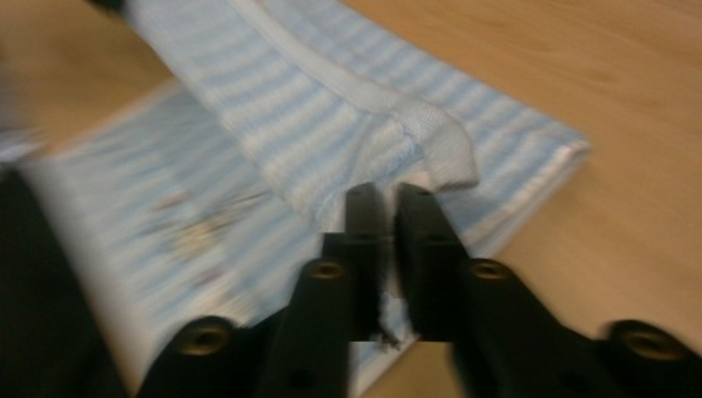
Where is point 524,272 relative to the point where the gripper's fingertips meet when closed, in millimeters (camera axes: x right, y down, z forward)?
(85, 31, 80)

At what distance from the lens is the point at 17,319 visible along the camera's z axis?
20.0cm

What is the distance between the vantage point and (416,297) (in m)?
0.079

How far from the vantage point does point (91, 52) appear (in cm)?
31.3

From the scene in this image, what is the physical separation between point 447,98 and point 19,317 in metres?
0.292

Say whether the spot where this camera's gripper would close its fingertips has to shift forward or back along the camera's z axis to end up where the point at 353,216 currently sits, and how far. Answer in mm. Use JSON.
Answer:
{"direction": "back", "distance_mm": 22}

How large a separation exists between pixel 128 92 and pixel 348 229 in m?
0.283

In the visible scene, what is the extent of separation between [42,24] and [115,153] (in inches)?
7.99

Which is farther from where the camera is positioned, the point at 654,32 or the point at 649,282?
the point at 654,32

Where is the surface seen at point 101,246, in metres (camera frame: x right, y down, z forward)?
(-0.151, 0.028, 0.218)

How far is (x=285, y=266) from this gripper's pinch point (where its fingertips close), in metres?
0.105

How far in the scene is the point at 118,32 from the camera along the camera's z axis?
1.067 ft

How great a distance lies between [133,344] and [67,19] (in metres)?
0.333

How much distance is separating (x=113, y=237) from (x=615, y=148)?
1.048ft

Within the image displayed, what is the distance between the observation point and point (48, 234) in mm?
225

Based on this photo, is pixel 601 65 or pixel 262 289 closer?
pixel 262 289

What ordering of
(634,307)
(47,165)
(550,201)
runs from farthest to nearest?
(47,165) → (550,201) → (634,307)

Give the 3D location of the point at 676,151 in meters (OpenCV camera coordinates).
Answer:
(0.204, -0.030, 0.223)

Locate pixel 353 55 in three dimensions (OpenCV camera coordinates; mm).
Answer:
(3, -112, 280)

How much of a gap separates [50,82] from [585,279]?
414 mm

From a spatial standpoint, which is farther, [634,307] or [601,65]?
[601,65]

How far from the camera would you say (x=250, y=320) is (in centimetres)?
18.9

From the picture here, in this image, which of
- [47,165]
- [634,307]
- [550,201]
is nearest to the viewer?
[634,307]

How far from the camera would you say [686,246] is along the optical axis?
0.193 metres

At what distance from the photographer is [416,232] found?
0.081 metres

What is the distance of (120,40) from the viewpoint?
1.048ft

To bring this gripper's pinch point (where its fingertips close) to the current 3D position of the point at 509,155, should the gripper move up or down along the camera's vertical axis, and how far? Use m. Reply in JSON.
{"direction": "up", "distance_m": 0.035}
